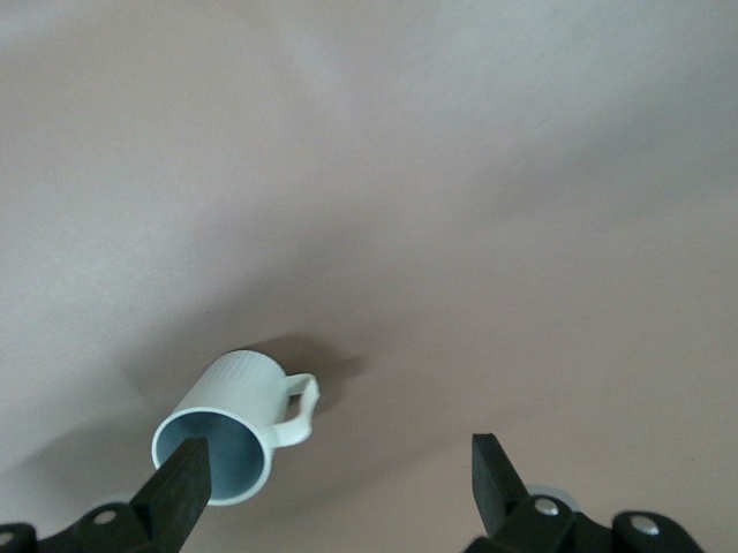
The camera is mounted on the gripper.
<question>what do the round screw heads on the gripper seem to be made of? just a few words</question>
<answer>shiny metal</answer>
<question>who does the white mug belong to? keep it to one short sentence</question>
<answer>i can't tell who owns it from a photo.</answer>
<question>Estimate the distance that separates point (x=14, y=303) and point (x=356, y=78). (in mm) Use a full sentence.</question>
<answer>Going straight from point (x=14, y=303) to point (x=356, y=78) covers 345 millimeters.</answer>
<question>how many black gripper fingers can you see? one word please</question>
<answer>two</answer>
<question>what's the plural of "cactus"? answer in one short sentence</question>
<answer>the plural of "cactus" is "cacti" or "cactuses".</answer>
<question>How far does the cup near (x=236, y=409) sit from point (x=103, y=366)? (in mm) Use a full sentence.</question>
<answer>The direct distance between point (x=103, y=366) and the cup near (x=236, y=409) works out to 181 millimeters.</answer>
